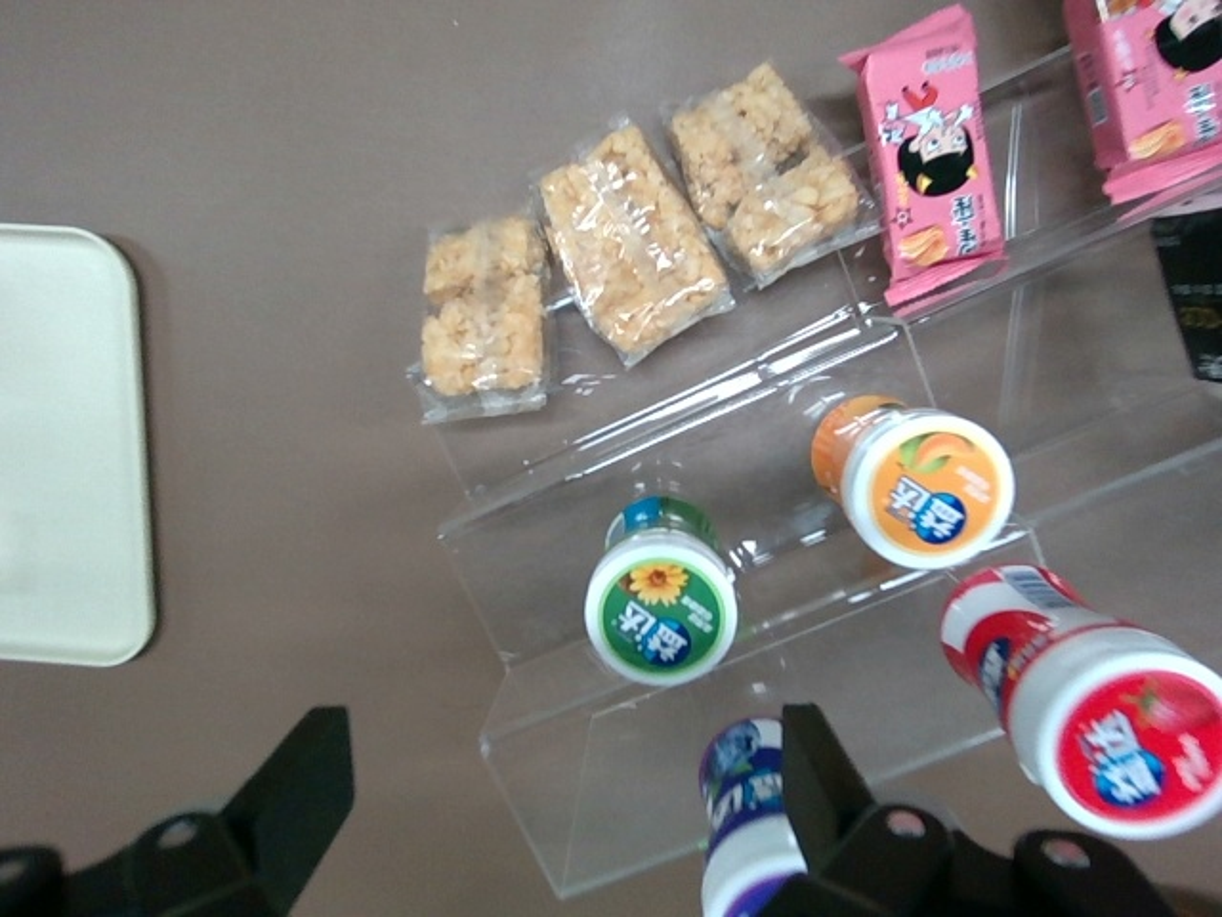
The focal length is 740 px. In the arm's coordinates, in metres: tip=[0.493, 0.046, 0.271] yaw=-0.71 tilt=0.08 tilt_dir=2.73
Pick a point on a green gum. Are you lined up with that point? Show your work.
Green gum: pixel (663, 604)
Spot straight below the gripper: (618, 562)
Offset right in the image ≈ 0.016 m
Offset up in the image ≈ -0.015 m
Image right, in the arm's axes = (cos(yaw), sin(yaw)) = (cos(-0.71), sin(-0.71)) = (0.758, -0.652)
Image up, in the arm's axes = (-sin(yaw), cos(yaw)) = (0.652, 0.758)
Move = offset right * image right + offset up * image up = 0.016 * (0.758, -0.652) + (-0.015) * (0.652, 0.758) = (0.002, -0.022) m
Goal = tip + move = (0.493, 0.046) + (0.002, -0.022) = (0.495, 0.024) m
Distance to move = sqrt(0.002^2 + (-0.022)^2) = 0.022 m
Lined up (within 0.02 m)? 0.022 >= 0.02, so no
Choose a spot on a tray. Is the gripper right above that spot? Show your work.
Tray: pixel (67, 440)
Spot straight below the gripper: (618, 562)
Offset right in the image ≈ -0.350 m
Offset up in the image ≈ 0.029 m
Image right, in the arm's axes = (cos(yaw), sin(yaw)) = (cos(-0.71), sin(-0.71)) = (0.758, -0.652)
Image up, in the arm's axes = (-sin(yaw), cos(yaw)) = (0.652, 0.758)
Move = offset right * image right + offset up * image up = -0.350 * (0.758, -0.652) + 0.029 * (0.652, 0.758) = (-0.246, 0.250) m
Goal = tip + move = (0.493, 0.046) + (-0.246, 0.250) = (0.247, 0.296) m
Distance to move = sqrt((-0.246)^2 + 0.250^2) = 0.351 m
Lined up (within 0.02 m)? 0.351 >= 0.02, so no
